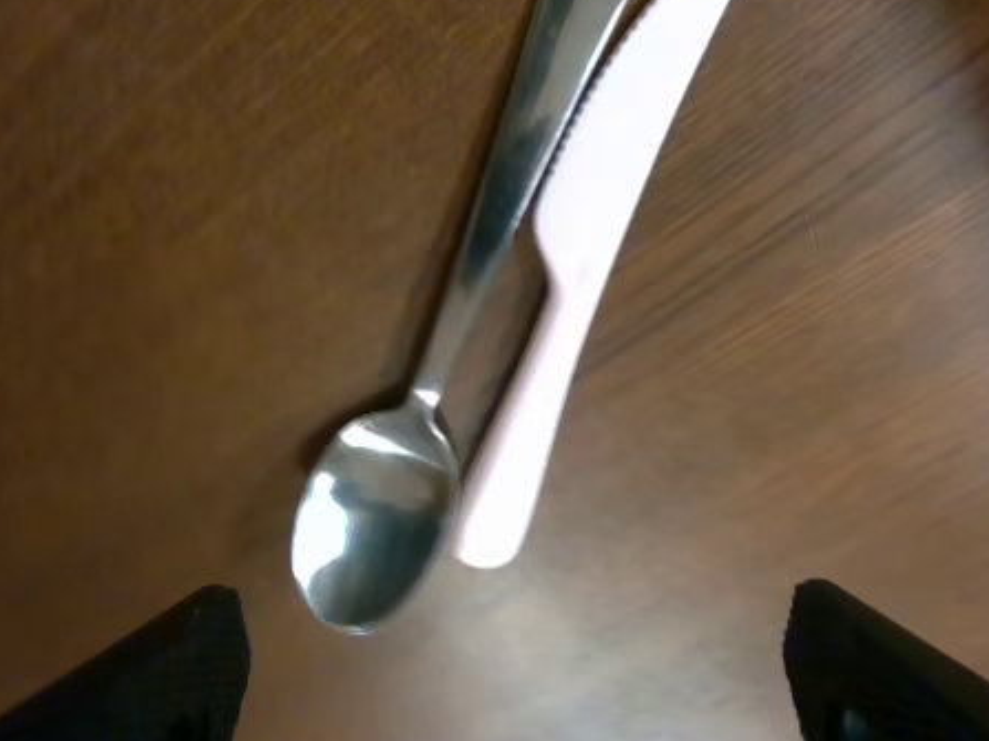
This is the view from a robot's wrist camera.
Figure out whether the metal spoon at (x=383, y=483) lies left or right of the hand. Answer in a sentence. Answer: From the hand's current position, the metal spoon at (x=383, y=483) is to the left.
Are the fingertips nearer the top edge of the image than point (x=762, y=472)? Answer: No.
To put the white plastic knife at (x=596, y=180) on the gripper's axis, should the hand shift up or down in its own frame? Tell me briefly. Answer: Shift up.
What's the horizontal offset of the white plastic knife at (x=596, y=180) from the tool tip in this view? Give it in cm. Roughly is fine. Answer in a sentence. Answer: To be in line with the white plastic knife at (x=596, y=180), the fingertips should slide 2 centimeters right.
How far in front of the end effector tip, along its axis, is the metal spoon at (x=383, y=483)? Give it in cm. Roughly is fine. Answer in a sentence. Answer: The fingertips would draw level with the metal spoon at (x=383, y=483) after a forward move of 10 centimeters.
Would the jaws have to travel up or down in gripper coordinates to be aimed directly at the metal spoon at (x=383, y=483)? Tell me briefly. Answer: Move down.
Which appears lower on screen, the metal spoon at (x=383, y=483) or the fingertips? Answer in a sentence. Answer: In the picture, the fingertips appear lower than the metal spoon at (x=383, y=483).
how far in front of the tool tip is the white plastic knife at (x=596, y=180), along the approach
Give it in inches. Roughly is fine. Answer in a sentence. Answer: To be level with the white plastic knife at (x=596, y=180), the gripper must still advance 4 inches.
